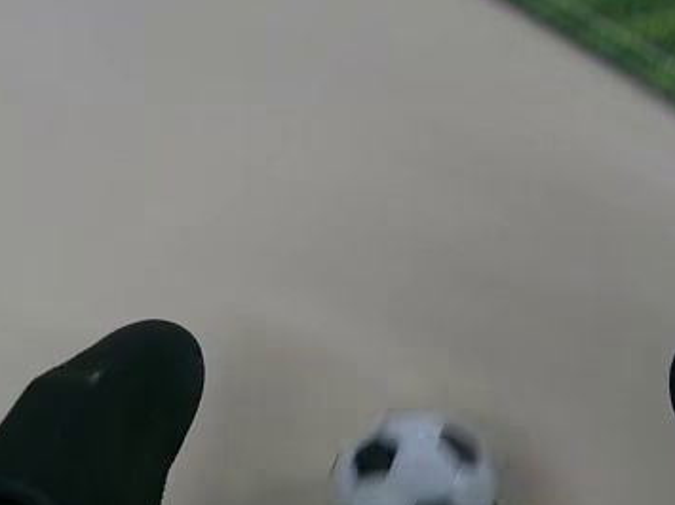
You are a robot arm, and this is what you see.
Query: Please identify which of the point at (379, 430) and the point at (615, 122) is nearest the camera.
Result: The point at (379, 430).
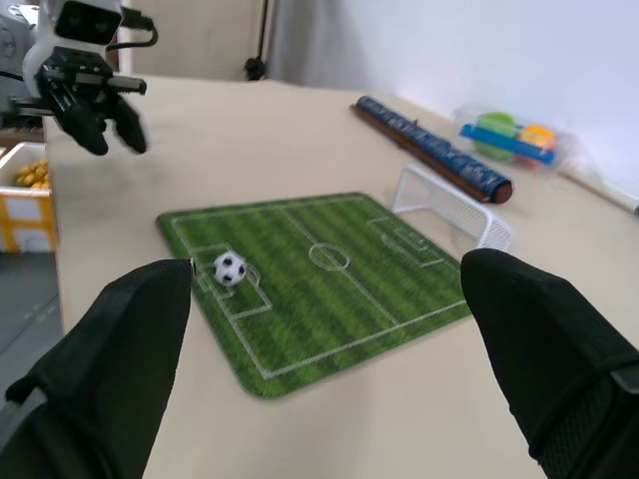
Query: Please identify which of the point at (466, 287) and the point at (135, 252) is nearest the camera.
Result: The point at (466, 287).
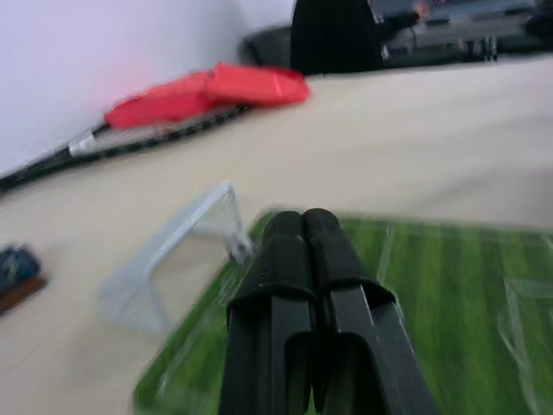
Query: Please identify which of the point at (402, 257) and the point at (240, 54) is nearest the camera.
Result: The point at (402, 257).
